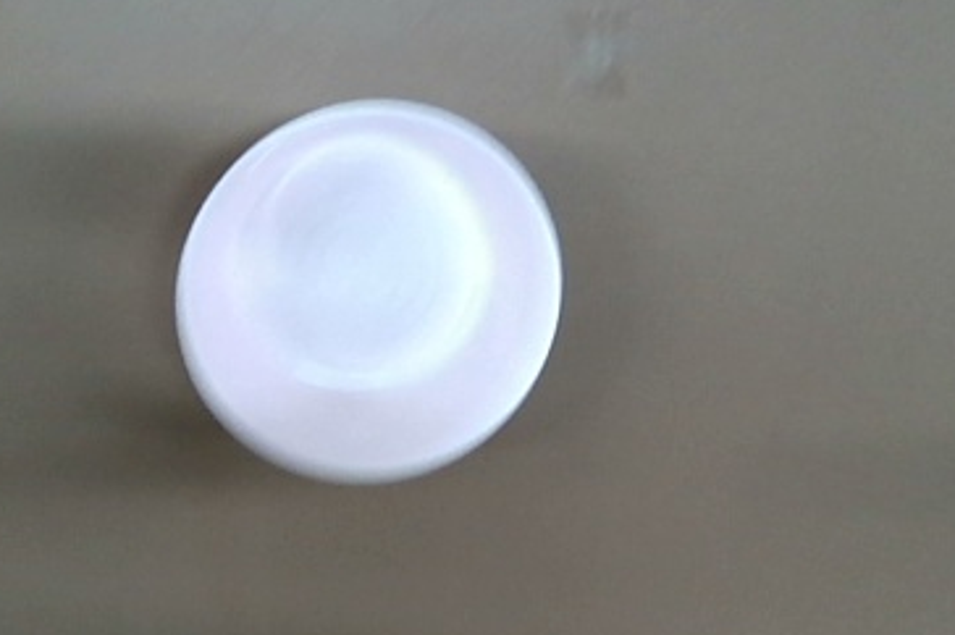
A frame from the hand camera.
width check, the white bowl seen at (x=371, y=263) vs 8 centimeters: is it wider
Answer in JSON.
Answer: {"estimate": true}
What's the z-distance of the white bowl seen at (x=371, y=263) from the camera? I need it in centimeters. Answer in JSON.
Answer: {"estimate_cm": 35.2}
